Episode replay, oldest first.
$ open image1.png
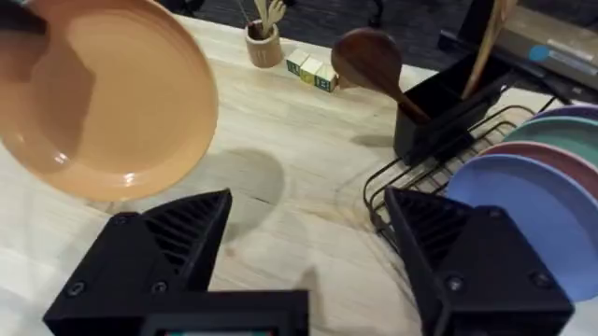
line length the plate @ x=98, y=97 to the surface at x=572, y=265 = 0.492 m.
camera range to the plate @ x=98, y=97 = 0.297 m.
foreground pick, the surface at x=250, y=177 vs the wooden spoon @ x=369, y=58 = The wooden spoon @ x=369, y=58.
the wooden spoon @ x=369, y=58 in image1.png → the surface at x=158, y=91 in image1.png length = 0.206 m.
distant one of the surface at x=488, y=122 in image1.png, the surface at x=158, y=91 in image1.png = The surface at x=488, y=122 in image1.png.
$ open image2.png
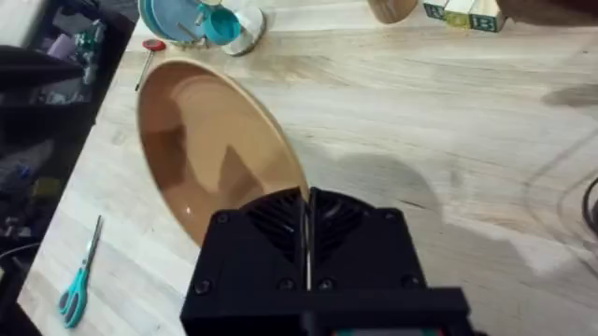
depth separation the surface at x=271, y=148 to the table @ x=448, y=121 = 0.182 m.
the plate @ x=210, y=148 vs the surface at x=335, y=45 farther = The surface at x=335, y=45.
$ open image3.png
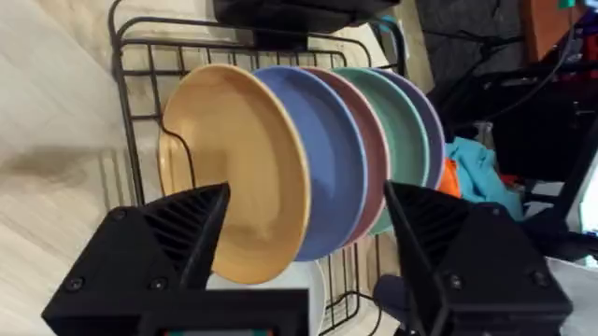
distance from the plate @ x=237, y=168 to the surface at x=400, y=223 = 0.147 m.
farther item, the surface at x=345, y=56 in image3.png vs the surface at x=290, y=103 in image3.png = The surface at x=345, y=56 in image3.png.
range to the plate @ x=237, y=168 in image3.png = 0.271 m.
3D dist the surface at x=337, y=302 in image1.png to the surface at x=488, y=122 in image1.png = 0.363 m.
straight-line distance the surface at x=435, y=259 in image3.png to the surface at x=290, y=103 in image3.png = 0.208 m.
